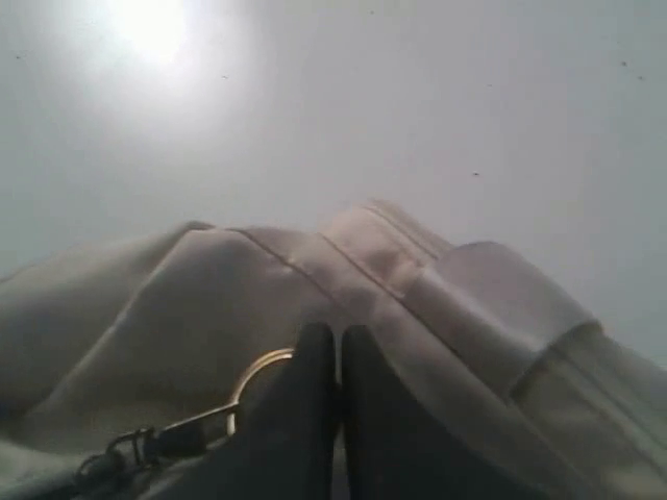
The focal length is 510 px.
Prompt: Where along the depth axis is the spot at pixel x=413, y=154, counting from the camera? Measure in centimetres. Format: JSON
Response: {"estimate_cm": 35.5}

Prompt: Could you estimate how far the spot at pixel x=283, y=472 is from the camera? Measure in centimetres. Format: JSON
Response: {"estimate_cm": 6.4}

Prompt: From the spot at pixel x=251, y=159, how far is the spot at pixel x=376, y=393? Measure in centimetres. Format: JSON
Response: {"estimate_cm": 32.3}

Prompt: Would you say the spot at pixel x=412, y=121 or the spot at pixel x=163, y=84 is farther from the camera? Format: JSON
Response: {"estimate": "spot at pixel x=163, y=84"}

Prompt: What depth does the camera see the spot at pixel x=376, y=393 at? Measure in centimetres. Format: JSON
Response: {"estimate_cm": 8.7}

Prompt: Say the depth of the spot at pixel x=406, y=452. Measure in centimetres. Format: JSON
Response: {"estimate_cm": 6.9}

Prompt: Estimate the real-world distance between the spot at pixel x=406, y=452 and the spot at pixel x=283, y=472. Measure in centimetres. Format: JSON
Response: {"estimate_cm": 1.7}

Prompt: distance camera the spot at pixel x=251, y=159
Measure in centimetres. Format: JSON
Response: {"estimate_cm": 39.2}

